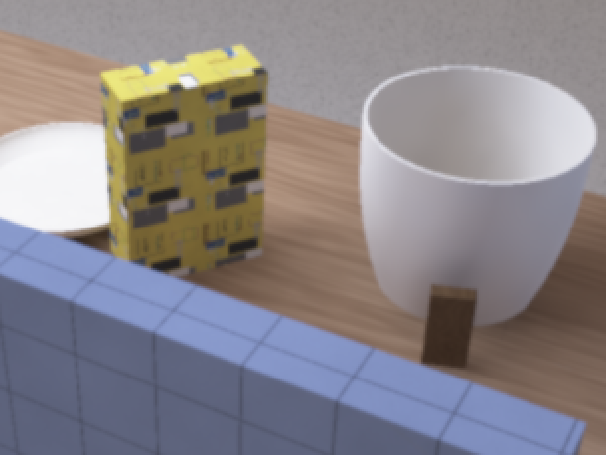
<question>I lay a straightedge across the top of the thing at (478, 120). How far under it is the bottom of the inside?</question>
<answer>5.7 inches.</answer>
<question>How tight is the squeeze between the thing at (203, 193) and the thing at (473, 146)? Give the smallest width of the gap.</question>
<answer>2.9 inches.</answer>
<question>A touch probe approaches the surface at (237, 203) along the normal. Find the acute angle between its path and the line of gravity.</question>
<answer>90°.</answer>
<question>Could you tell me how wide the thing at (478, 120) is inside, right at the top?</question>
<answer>6.6 inches.</answer>
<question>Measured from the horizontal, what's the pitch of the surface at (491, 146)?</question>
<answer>84°.</answer>
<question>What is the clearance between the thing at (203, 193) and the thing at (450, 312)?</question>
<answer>6.7 inches.</answer>
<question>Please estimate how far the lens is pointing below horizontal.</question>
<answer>35°.</answer>
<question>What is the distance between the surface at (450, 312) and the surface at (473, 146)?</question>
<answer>7.8 inches.</answer>
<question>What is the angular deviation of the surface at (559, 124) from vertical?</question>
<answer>1°.</answer>
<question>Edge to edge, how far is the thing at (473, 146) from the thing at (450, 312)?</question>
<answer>0.8 inches.</answer>
